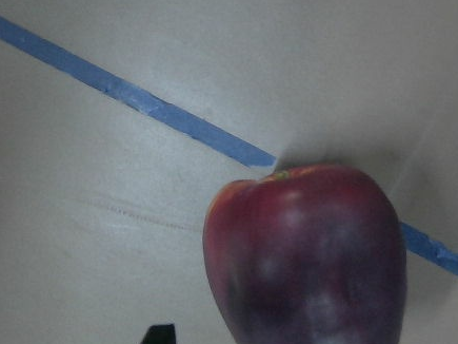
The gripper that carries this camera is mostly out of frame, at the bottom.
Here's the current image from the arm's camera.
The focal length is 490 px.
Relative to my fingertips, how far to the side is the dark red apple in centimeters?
0.5 cm left
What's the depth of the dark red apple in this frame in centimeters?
15.7 cm
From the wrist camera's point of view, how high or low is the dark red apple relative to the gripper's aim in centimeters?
2.7 cm up
